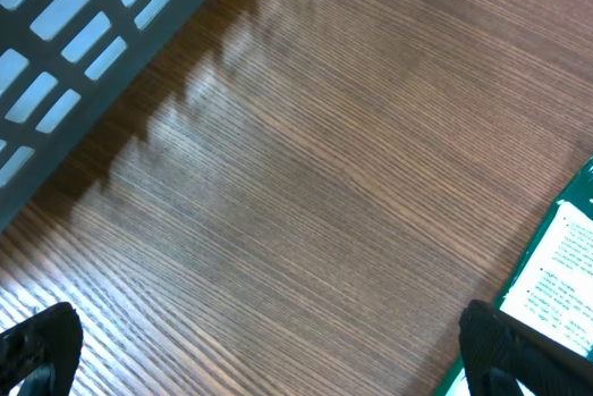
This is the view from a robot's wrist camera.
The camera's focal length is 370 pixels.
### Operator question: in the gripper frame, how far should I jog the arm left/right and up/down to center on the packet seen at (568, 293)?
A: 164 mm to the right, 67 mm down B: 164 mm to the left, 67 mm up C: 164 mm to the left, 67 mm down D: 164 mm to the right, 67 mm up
A

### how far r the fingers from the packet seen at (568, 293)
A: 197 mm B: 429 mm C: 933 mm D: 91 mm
A

